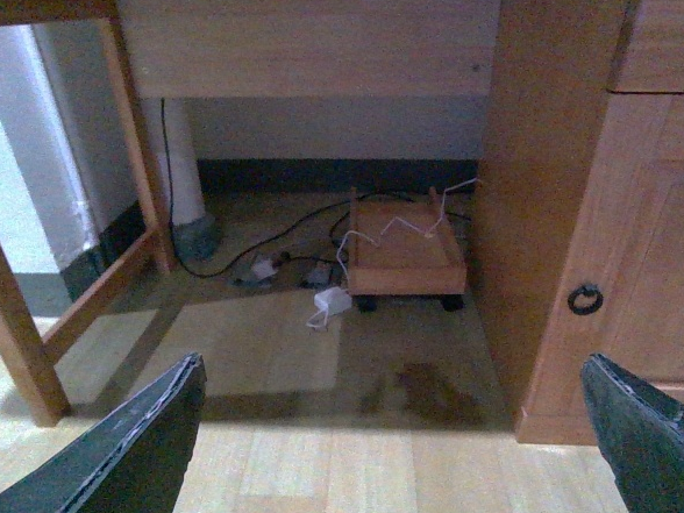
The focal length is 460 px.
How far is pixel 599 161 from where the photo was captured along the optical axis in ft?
1.57

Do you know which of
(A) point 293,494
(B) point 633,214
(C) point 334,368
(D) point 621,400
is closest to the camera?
(D) point 621,400

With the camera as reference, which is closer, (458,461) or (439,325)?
(458,461)

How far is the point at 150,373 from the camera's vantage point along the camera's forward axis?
0.86m

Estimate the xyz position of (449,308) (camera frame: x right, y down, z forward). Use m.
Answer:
(0.238, 0.116, 1.018)

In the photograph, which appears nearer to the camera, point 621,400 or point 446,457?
point 621,400

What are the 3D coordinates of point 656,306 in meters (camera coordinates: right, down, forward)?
(0.387, 0.062, 0.555)

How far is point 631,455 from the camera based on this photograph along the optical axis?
0.270 ft

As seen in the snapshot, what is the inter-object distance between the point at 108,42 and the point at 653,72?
0.92 m

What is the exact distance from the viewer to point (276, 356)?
2.946ft

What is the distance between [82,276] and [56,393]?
1.266ft

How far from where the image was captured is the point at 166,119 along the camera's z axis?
1.11m

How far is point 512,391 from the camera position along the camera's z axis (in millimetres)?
738

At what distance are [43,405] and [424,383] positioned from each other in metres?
0.63

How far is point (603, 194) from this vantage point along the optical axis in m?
0.50

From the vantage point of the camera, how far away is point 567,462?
67.6cm

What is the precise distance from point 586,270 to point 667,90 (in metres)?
0.21

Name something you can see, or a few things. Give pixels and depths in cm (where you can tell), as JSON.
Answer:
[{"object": "small white plug adapter", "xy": [332, 301], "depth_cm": 101.5}, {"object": "low wooden wheeled trolley", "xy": [404, 256]}, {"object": "pale plank floor", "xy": [329, 471], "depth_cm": 68.0}]
